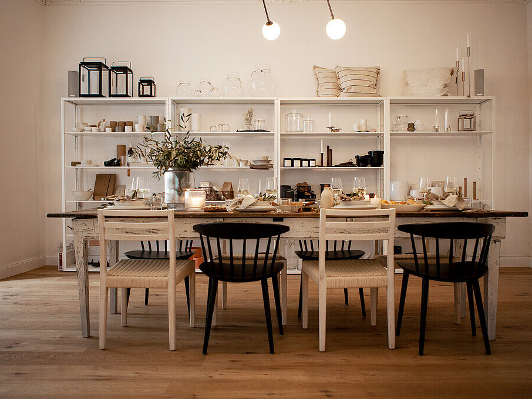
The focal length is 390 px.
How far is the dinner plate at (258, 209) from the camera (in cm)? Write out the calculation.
Endpoints: (235, 208), (276, 208)
Real size ≈ 26.6 cm
Size in pixels = 276 - 235 = 41 px
Depth = focal length · real size / size in pixels = 390 · 26.6 / 41 = 253.0 cm
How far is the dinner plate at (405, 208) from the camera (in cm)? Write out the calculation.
Endpoints: (381, 207), (424, 207)
Real size ≈ 28.2 cm
Size in pixels = 424 - 381 = 43 px
Depth = focal length · real size / size in pixels = 390 · 28.2 / 43 = 255.8 cm
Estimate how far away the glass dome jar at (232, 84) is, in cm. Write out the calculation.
Endpoints: (231, 72), (231, 96)
Real size ≈ 29.6 cm
Size in pixels = 96 - 72 = 24 px
Depth = focal length · real size / size in pixels = 390 · 29.6 / 24 = 481.0 cm
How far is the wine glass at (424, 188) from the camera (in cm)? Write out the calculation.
Endpoints: (427, 177), (423, 197)
Real size ≈ 16.7 cm
Size in pixels = √((427 - 423)² + (197 - 177)²) = 20 px
Depth = focal length · real size / size in pixels = 390 · 16.7 / 20 = 325.6 cm
